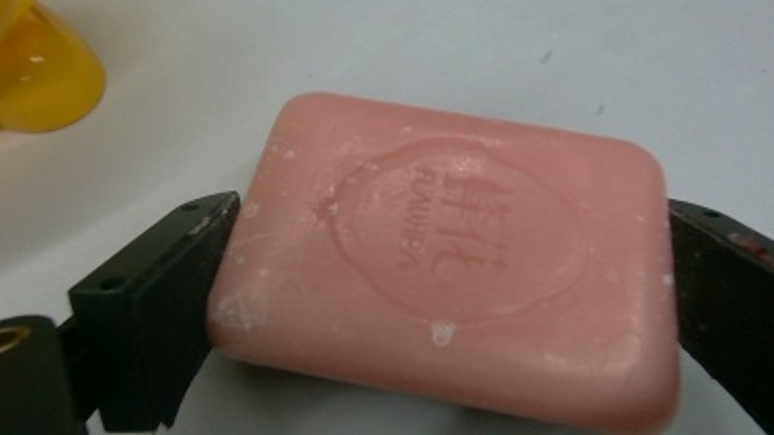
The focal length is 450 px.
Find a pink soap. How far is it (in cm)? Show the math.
Position in the image: (446, 269)
Opposite edges: (240, 221), (673, 296)
Apparent size = √((673 − 240)² + (296 − 221)²) = 439 px
Physical size ≈ 7.0 cm
Depth = focal length × physical size / apparent size = 450 × 7.0 / 439 = 7.2 cm
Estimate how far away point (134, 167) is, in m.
0.111
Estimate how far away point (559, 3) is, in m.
0.140
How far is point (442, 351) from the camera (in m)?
0.063
